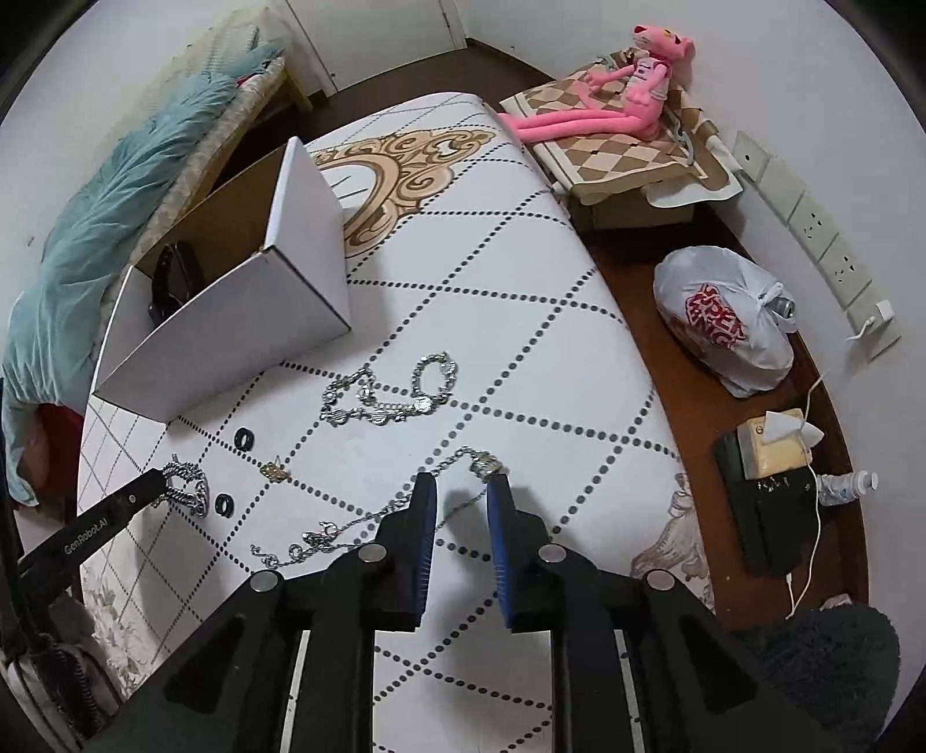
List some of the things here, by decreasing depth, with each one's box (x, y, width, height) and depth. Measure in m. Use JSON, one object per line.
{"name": "white plastic bag", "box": [654, 246, 142, 151], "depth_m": 0.394}
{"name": "black ring", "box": [234, 427, 21, 25], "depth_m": 0.176}
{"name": "silver chain necklace", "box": [152, 454, 58, 63], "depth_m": 0.170}
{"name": "black ring", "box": [215, 494, 19, 24], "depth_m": 0.165}
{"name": "small gold brooch", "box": [258, 456, 34, 28], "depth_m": 0.163}
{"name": "silver chain necklace", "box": [319, 352, 139, 75], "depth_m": 0.161}
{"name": "silver chain necklace", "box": [251, 446, 253, 124], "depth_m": 0.141}
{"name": "white cardboard box", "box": [93, 137, 257, 285], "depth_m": 0.118}

